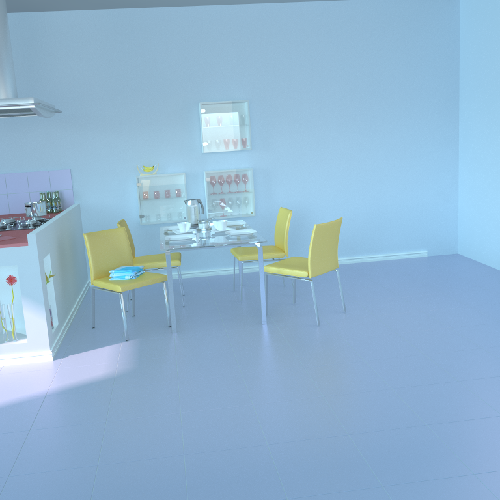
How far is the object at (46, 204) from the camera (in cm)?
511.0
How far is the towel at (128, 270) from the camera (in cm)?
409.7
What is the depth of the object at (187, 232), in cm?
451.7
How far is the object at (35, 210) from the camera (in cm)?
453.1
